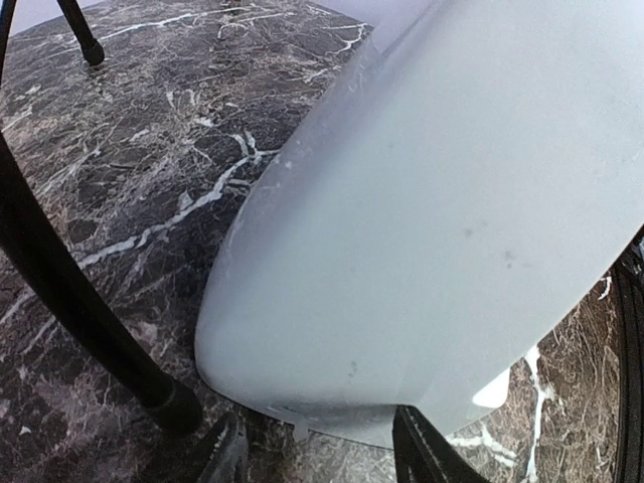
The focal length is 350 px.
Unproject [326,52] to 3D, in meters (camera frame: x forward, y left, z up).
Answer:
(0.344, -0.014, 0.211)

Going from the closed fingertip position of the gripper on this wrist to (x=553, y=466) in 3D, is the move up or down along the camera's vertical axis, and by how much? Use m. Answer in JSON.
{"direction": "down", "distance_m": 0.075}

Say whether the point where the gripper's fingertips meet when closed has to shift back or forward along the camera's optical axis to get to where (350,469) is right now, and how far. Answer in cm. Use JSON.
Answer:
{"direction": "forward", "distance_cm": 2.9}

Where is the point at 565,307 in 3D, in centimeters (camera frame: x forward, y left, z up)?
(6.5, -5.9, -1.5)

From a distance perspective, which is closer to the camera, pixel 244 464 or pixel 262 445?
pixel 244 464

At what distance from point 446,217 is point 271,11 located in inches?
18.28

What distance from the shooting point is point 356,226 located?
68mm

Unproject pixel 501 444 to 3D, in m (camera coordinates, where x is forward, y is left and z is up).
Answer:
(0.141, -0.098, -0.105)

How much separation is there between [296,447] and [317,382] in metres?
0.04

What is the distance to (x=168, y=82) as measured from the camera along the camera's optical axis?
9.54 inches

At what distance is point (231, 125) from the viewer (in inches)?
8.93

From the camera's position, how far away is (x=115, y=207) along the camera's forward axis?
0.538 feet

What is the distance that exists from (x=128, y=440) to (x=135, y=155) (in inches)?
6.25

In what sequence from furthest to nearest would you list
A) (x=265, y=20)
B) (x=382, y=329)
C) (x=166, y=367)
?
(x=265, y=20) > (x=166, y=367) > (x=382, y=329)

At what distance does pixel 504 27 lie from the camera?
4.3 cm

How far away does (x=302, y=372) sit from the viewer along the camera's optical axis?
101 millimetres

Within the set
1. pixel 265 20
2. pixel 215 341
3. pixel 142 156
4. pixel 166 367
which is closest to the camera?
pixel 215 341

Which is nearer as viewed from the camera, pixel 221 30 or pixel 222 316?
pixel 222 316

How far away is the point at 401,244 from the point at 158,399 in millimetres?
89

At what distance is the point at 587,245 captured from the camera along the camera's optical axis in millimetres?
56

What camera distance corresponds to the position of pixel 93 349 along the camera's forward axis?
0.07 m

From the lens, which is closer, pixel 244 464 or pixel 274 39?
pixel 244 464

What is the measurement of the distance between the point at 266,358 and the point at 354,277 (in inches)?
1.77

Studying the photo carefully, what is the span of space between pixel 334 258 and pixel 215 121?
0.19 meters

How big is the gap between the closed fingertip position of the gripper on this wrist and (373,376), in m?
0.02

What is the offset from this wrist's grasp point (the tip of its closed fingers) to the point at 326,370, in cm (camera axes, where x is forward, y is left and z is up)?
(0.5, -0.1, 1.6)

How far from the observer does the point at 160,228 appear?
0.17 meters
